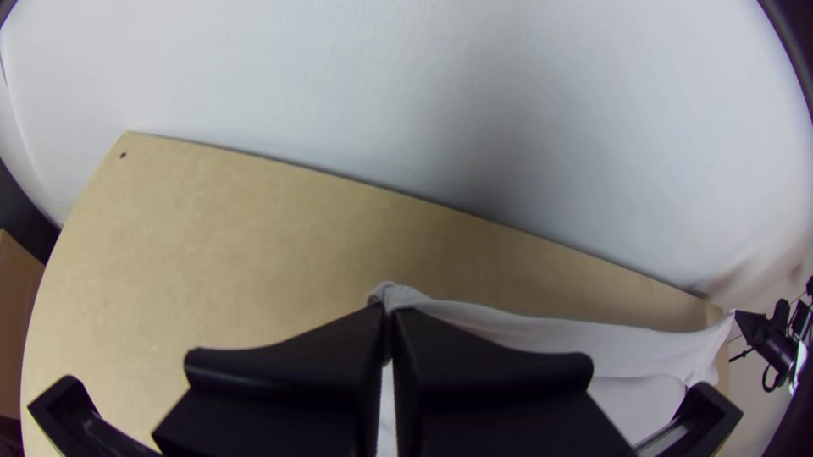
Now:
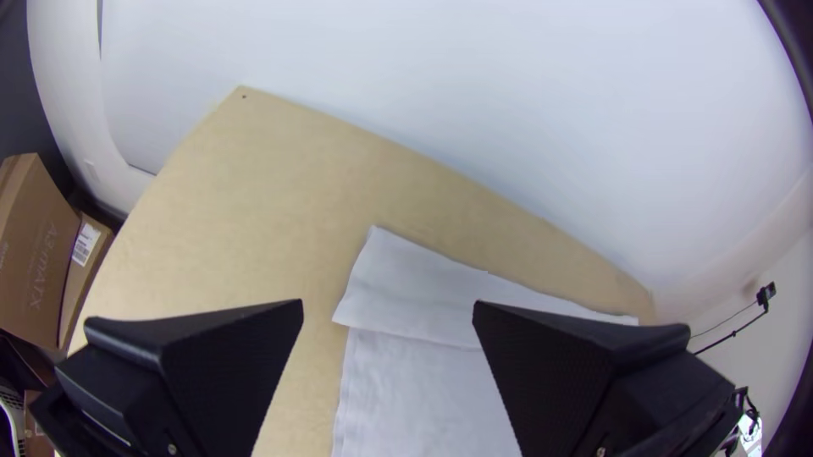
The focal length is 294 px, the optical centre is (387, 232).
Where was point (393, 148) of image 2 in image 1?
[402, 209]
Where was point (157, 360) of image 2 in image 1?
on the gripper
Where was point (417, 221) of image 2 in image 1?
hidden
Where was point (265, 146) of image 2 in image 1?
[137, 270]
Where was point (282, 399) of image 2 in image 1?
out of view
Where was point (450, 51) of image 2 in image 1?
out of view
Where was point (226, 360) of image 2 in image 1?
on the gripper
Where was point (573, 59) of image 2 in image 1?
out of view
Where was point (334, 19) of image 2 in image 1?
out of view
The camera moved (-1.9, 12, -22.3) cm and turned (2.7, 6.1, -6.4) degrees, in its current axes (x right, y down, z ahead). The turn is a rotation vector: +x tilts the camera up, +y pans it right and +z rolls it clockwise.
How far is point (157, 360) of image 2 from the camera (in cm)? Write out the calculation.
In image 1: it moves with the camera, so can't triangulate
Depth by eye ≈ 3.5 cm
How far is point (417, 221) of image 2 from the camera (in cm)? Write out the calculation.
In image 1: hidden, so can't triangulate
Depth by eye ≈ 37.5 cm
